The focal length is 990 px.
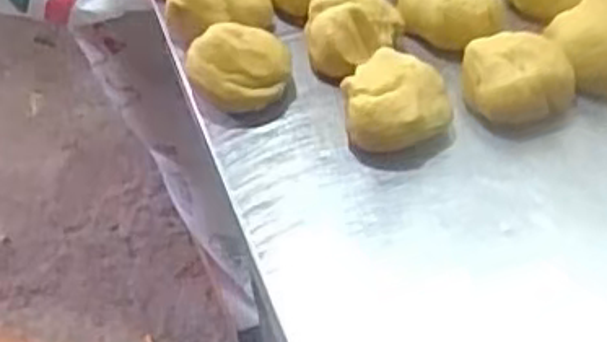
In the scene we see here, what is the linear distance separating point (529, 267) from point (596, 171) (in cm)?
5.4

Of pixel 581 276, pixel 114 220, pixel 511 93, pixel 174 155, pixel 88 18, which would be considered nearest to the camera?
pixel 581 276

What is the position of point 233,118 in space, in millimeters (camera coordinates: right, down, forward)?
(-30, -23, 427)

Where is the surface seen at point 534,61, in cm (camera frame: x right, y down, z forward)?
(9.5, -4.5, 39.9)

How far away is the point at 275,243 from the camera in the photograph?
1.264 ft

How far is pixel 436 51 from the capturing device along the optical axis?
1.449ft

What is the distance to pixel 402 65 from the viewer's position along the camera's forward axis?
40.1 centimetres

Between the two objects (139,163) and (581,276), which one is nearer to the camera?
(581,276)

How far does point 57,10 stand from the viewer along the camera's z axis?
3.147ft

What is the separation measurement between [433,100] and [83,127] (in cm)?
118.7

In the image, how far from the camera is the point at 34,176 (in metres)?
1.590

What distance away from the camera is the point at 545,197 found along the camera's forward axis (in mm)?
382

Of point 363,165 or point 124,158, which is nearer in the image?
point 363,165

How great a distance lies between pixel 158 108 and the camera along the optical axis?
1.014 metres

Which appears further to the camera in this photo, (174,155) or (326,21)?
(174,155)

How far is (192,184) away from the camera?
1.157 meters

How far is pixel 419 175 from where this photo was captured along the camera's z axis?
0.397 m

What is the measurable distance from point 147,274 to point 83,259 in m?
0.104

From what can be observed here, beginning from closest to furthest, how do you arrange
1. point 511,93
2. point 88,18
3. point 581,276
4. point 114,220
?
point 581,276 < point 511,93 < point 88,18 < point 114,220

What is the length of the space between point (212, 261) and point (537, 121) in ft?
2.957

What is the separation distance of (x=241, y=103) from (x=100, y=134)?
1.100 m

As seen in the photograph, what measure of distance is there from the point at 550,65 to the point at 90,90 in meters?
1.254

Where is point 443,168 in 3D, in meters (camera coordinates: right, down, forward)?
(0.057, -0.001, 0.396)
